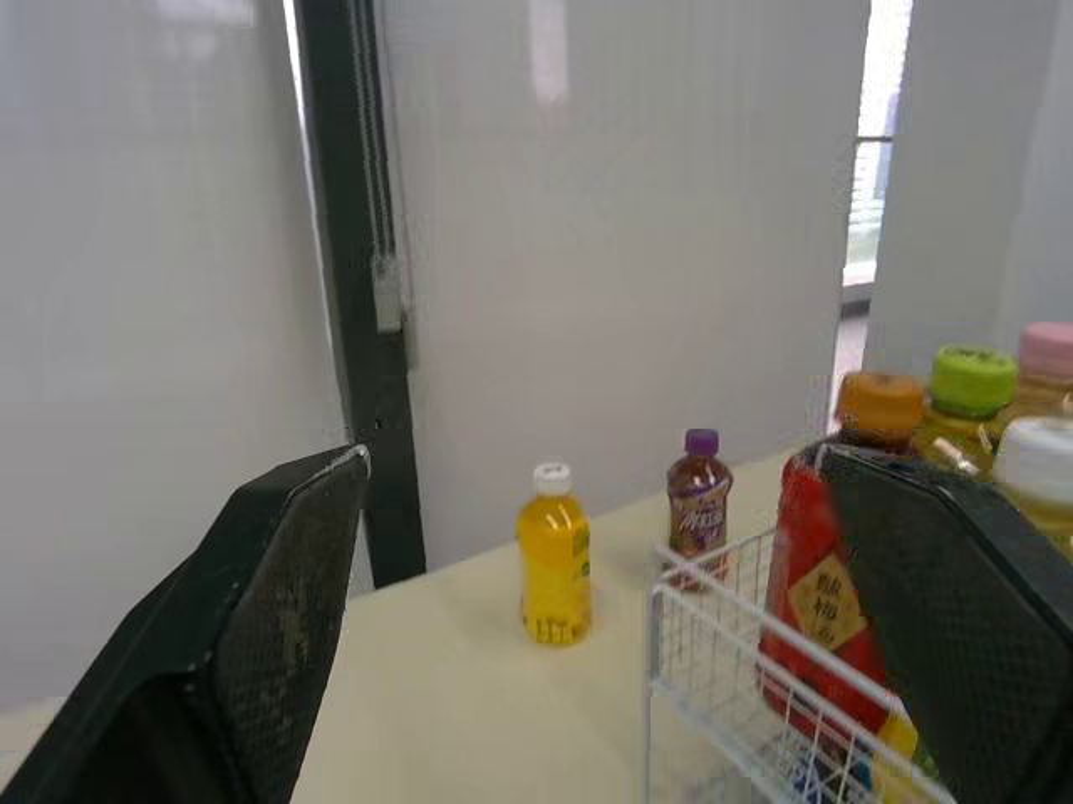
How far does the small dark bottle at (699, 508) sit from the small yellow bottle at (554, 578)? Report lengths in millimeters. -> 149
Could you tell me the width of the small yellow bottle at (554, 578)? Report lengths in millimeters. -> 54
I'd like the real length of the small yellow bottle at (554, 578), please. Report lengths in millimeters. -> 154
